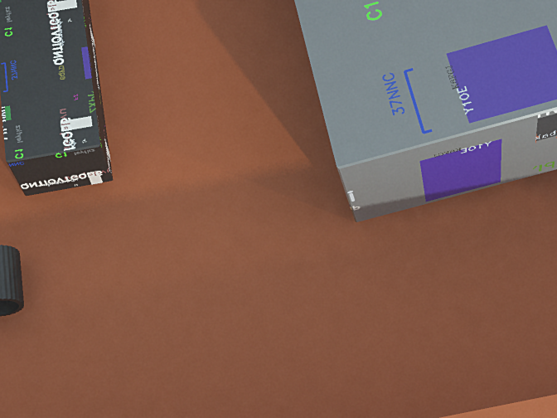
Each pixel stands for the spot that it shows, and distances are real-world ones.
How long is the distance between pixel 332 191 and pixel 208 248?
6.7 cm

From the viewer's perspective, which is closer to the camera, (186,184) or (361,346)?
(361,346)

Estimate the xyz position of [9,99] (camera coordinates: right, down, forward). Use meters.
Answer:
(-0.128, -0.052, 0.448)

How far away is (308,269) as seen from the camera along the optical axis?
0.447 meters

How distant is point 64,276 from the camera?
0.447 metres

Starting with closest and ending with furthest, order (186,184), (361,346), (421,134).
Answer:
1. (421,134)
2. (361,346)
3. (186,184)

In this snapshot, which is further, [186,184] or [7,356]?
[186,184]

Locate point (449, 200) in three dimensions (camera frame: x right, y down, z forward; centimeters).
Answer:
(8.3, -0.4, 46.1)

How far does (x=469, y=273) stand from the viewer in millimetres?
444

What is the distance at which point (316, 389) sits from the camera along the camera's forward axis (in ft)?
1.383

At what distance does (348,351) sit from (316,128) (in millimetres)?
118

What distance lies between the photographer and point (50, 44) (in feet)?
1.515

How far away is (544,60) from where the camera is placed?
1.320 feet

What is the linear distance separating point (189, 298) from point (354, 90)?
0.123 metres

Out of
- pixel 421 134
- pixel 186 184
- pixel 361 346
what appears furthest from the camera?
pixel 186 184

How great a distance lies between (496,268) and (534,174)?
0.155ft

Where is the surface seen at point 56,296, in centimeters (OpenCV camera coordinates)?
(-10.4, 4.1, 44.3)

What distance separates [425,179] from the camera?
0.428 m

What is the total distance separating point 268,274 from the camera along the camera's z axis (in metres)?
0.446

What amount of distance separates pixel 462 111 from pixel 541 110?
0.032 meters

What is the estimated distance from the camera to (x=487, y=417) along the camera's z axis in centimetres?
34.3
